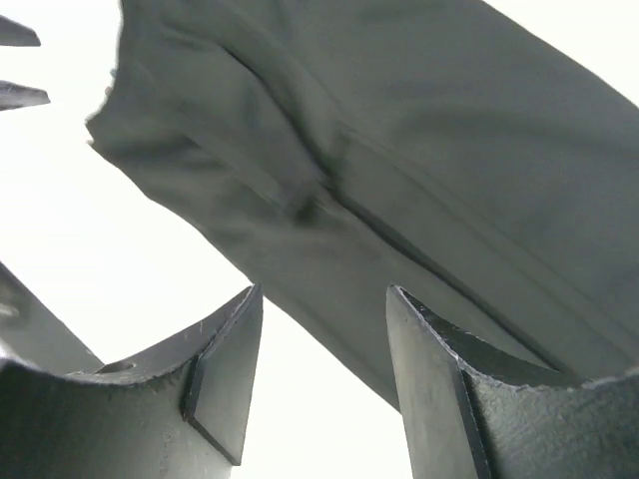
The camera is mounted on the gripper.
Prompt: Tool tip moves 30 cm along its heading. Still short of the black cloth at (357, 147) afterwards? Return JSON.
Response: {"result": false}

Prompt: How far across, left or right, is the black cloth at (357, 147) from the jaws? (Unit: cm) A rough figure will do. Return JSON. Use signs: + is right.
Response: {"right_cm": 2}

